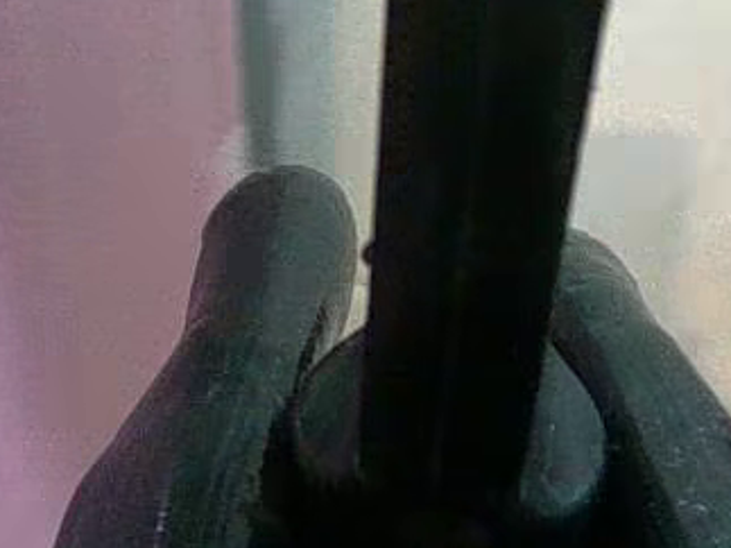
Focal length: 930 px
- please estimate depth for the point at (x=689, y=1)
Answer in inches. Tell me briefly.
- Maybe 11.7 in.
- How much is the distance from the point at (x=492, y=546) to the point at (x=413, y=417)? Answer in inches. Tell me briefly.
- Roughly 0.4 in.
- Can you tell how far the point at (x=492, y=546) is from the camera? Answer in inches. Tell me briefly.
- The camera is 2.4 in from the point at (x=492, y=546).
- What's the camera's distance to the point at (x=413, y=417)? Answer in inches. Tell me briefly.
- 2.3 in, roughly.
- From where this photo was taken, how far away is the point at (x=684, y=454)? Answer in inches. Tell me briefly.
- That's 2.5 in.
- What depth does the camera see the point at (x=245, y=306) at? Answer in inches. Tell me briefly.
- Estimated at 2.9 in.
